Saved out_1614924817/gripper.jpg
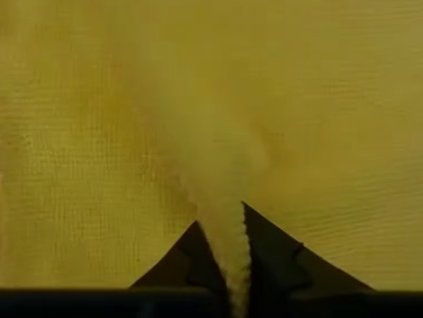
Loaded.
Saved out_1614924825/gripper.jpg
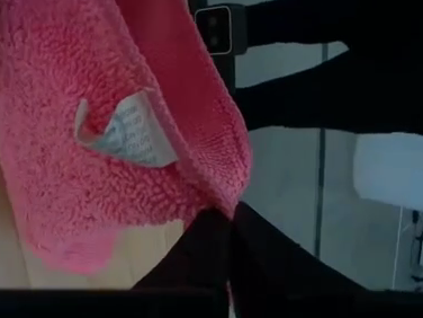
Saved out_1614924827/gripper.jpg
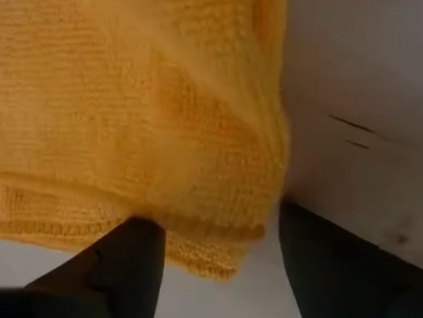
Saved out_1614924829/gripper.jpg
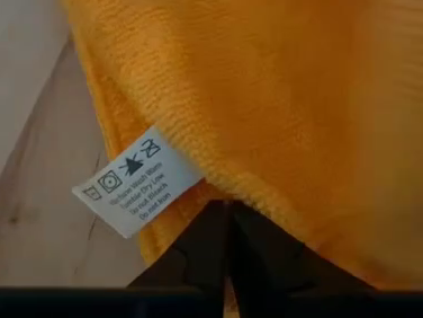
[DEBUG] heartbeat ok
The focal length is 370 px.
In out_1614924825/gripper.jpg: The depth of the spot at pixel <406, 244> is 3971 mm.
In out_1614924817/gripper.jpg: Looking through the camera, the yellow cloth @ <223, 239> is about 80 mm away.
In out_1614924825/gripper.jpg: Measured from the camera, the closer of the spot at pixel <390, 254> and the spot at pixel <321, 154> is the spot at pixel <321, 154>.
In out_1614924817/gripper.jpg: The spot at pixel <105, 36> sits 112 mm from the camera.
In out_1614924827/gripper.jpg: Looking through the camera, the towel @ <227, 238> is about 103 mm away.
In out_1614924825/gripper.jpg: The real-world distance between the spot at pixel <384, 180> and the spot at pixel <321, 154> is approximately 495 mm.
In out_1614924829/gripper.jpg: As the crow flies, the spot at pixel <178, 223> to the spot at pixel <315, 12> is 77 mm.
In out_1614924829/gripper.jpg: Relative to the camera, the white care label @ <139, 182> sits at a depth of 100 mm.
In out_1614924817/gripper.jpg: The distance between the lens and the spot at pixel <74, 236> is 112 mm.
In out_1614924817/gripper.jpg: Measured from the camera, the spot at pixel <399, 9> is 128 mm away.
